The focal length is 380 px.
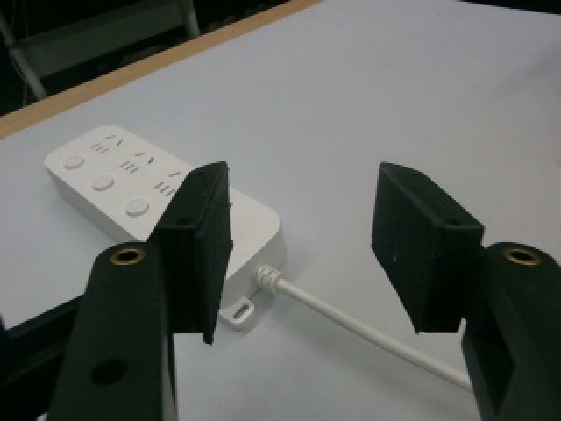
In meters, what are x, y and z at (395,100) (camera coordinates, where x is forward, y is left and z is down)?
(0.379, -0.114, -0.109)

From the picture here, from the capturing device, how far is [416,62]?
0.44m

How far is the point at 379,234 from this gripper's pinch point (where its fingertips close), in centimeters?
2.8

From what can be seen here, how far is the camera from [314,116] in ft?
1.21

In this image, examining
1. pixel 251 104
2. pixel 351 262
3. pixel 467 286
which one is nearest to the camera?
pixel 467 286

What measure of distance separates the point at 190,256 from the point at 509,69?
44.9 centimetres

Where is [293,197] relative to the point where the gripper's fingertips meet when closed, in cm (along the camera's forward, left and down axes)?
(18.2, -0.6, -0.5)

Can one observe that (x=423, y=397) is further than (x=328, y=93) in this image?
No

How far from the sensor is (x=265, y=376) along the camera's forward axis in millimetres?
194

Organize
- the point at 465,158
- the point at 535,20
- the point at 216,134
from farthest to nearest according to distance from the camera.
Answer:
1. the point at 535,20
2. the point at 216,134
3. the point at 465,158

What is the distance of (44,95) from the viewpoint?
153.4cm

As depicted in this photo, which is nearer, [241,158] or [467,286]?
[467,286]

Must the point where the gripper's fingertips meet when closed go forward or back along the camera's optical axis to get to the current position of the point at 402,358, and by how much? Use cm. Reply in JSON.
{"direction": "forward", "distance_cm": 7.3}

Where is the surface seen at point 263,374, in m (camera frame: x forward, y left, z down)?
(0.195, 0.009, 0.084)

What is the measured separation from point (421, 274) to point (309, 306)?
124mm

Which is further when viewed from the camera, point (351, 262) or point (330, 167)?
point (330, 167)

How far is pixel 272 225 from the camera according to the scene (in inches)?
8.97

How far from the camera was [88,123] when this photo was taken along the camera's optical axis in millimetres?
394

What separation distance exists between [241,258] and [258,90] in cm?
26.1

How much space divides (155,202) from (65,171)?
90mm

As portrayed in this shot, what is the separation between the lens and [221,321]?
8.59 inches

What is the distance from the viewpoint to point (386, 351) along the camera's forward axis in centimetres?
19.8

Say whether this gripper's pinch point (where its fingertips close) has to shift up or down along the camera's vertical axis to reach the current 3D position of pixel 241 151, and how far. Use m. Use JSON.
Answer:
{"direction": "up", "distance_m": 0.048}

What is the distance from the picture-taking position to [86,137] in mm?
317

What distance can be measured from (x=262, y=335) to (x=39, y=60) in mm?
1720

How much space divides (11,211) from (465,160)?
0.37 metres

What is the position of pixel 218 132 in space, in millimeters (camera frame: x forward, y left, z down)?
(363, 59, -74)
